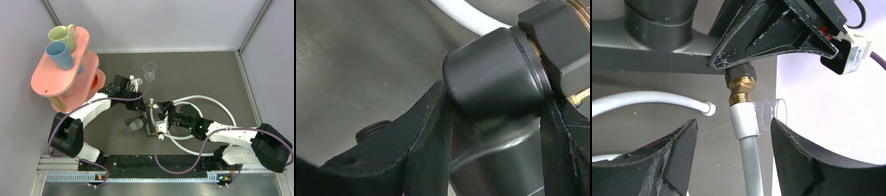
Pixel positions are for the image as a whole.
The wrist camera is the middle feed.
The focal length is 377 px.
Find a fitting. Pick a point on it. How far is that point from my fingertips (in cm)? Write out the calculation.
Where the fingertips would meet: pixel (497, 91), depth ≈ 14.9 cm
Fitting: pixel (492, 73), depth ≈ 11.1 cm
Ahead = object depth − fingertip depth = 11.1 − 14.9 = -3.8 cm
Right of the fingertips ≈ -0.2 cm
Down from the fingertips ≈ -1.0 cm
Distance = √(ahead² + right² + down²) = √((-3.8)² + (-0.2)² + (-1.0)²) = 3.9 cm
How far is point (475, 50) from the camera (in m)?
0.115
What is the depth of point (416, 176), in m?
0.079
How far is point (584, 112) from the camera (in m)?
0.382
